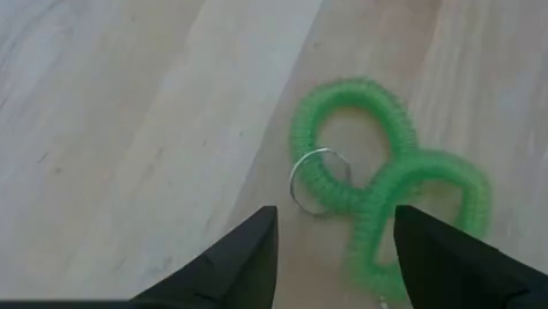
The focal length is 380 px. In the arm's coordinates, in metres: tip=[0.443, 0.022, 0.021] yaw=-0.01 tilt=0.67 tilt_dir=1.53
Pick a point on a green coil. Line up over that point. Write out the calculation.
Green coil: pixel (414, 166)
Going straight down, the gripper lands at: (325, 228)
Gap right in the picture ≈ 0.032 m
Gap up in the picture ≈ 0.020 m
Picture right, in the arm's axes = (cos(yaw), sin(yaw)) = (cos(-0.01), sin(-0.01)) = (1.000, -0.010)
Picture up, in the arm's axes = (-sin(yaw), cos(yaw)) = (0.010, 1.000)
Move = gap right * picture right + gap up * picture up = 0.032 * (1.000, -0.010) + 0.020 * (0.010, 1.000) = (0.032, 0.020) m
Target = tip + move = (0.443, 0.022) + (0.032, 0.020) = (0.475, 0.042) m
Distance to move = sqrt(0.032^2 + 0.020^2) = 0.038 m
Lined up before the move (within 0.02 m)? 0.038 >= 0.02, so no
